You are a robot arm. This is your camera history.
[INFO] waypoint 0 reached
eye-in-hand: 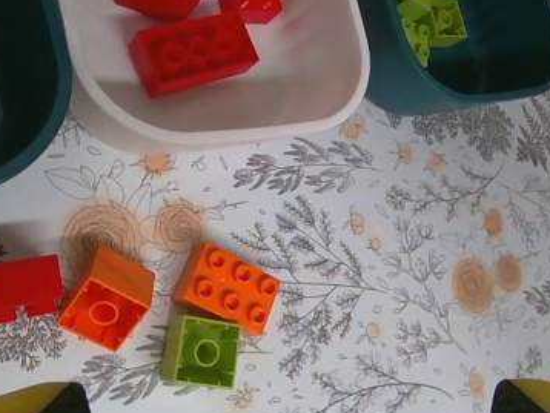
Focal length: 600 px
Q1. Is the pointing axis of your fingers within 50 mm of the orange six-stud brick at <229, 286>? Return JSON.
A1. {"value": false}

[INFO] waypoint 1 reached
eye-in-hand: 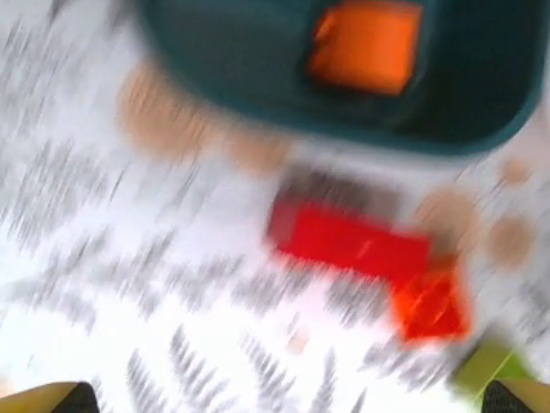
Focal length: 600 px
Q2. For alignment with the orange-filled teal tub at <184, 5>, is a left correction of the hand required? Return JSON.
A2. {"value": true}

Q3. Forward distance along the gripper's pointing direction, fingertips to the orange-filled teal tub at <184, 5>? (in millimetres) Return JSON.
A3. {"value_mm": 183}

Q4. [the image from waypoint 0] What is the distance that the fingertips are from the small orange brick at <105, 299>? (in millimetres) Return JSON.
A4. {"value_mm": 195}

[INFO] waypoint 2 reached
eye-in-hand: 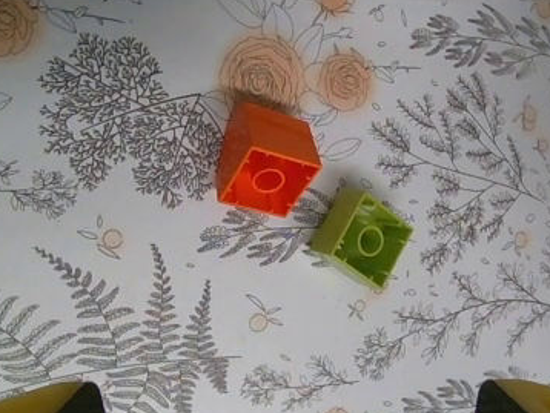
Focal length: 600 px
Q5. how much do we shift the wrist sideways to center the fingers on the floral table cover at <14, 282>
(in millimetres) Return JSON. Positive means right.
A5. {"right_mm": -99}

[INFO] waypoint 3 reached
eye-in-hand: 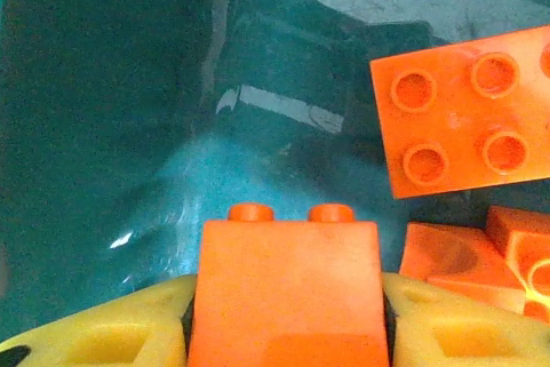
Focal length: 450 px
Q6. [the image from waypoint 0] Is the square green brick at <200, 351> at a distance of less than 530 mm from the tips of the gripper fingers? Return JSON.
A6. {"value": true}

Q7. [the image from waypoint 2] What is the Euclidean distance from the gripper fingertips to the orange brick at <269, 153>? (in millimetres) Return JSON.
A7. {"value_mm": 140}

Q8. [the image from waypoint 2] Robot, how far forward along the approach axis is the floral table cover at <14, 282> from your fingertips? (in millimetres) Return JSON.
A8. {"value_mm": 111}

